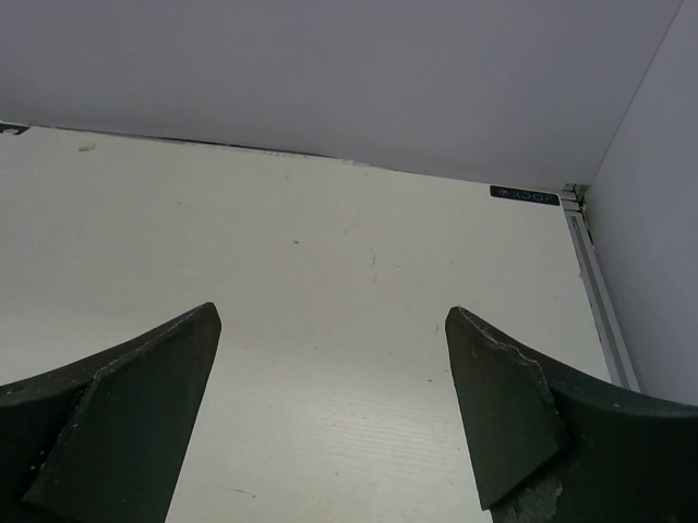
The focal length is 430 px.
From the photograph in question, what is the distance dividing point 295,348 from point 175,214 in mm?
310

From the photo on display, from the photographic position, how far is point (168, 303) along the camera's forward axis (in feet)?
1.680

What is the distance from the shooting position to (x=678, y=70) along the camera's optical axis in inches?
20.53

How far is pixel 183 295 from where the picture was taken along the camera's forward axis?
52.1 centimetres

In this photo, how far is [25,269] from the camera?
1.793ft

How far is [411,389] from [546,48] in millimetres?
517

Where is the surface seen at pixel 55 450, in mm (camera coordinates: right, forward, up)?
(-47, 67, -29)

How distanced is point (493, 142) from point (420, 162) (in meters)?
0.127

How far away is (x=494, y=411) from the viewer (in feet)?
0.335

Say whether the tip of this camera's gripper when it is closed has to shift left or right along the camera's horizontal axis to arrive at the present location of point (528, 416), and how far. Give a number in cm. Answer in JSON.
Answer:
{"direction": "right", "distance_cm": 4.1}

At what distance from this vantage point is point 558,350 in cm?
47.6

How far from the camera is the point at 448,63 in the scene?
2.107ft

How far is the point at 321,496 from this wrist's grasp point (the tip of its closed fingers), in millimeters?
279

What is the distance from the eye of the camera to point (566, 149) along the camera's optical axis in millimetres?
697

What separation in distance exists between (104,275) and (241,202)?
0.219m

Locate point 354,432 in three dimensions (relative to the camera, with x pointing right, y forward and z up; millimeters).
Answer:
(5, 404, -156)

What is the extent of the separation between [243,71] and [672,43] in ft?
2.027

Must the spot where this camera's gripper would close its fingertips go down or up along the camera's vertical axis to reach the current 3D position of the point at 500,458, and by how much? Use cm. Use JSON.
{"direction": "down", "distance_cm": 2.7}

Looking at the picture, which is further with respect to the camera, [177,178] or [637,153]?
[177,178]

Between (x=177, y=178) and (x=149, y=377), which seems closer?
(x=149, y=377)

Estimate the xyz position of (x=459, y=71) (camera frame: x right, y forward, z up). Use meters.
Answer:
(0.168, 0.646, 0.300)

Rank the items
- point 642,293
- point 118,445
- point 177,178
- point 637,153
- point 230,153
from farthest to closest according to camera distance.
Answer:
point 230,153 > point 177,178 > point 637,153 > point 642,293 > point 118,445

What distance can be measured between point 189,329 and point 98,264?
0.520m

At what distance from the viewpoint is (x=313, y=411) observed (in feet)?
1.375

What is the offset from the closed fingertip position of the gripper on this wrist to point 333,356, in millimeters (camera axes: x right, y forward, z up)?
(-11, 315, -80)

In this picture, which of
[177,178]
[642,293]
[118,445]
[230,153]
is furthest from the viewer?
[230,153]
